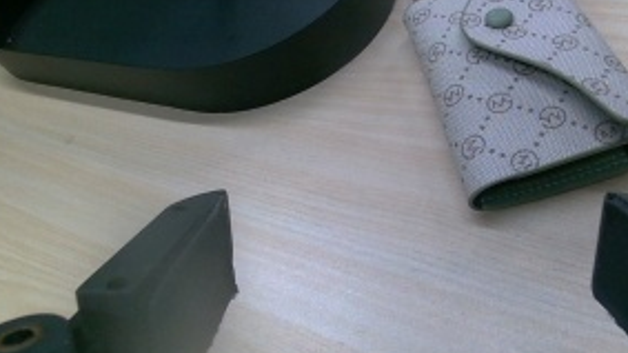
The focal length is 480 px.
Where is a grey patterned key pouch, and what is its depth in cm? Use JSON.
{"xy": [551, 120], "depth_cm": 15.6}
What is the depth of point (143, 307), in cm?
6.3
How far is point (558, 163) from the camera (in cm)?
15.1
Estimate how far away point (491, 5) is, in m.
0.185
